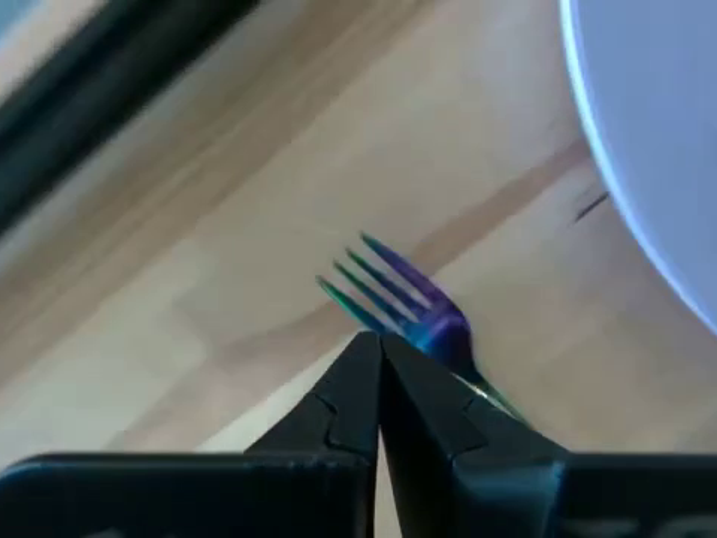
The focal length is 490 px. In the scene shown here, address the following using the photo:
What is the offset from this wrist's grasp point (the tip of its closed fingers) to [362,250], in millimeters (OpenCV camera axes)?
(-5, -26, 38)

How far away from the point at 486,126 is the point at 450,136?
0.035 ft

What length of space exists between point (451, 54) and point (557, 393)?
106mm

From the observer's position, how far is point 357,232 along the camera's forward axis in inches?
5.81

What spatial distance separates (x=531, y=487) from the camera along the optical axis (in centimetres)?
4.1

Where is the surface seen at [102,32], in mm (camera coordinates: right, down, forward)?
(-75, -69, 138)

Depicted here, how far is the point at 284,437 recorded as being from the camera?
61 millimetres

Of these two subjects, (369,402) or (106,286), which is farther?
(106,286)

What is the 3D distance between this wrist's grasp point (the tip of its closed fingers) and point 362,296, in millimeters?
42

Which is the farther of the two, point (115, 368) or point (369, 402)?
point (115, 368)

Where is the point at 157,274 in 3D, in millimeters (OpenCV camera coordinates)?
(-64, 2, 153)

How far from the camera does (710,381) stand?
5.83 inches

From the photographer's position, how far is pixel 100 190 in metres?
0.15

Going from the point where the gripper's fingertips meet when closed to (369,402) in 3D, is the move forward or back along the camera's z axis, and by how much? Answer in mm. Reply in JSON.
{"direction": "back", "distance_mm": 38}

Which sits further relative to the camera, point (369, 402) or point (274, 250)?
point (274, 250)

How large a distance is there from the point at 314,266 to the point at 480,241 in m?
0.05

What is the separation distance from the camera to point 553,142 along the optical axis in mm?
141

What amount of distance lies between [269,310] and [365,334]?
0.06 meters

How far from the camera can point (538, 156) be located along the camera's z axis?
0.464ft

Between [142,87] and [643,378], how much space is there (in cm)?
17.5

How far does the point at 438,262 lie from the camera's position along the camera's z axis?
0.15 metres

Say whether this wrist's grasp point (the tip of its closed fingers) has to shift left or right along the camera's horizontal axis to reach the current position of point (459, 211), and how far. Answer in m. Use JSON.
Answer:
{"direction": "right", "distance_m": 0.023}

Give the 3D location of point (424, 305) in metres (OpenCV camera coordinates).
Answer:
(0.020, 0.011, 0.149)

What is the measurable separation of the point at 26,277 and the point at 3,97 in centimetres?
5.6

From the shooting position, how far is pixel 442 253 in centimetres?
14.7
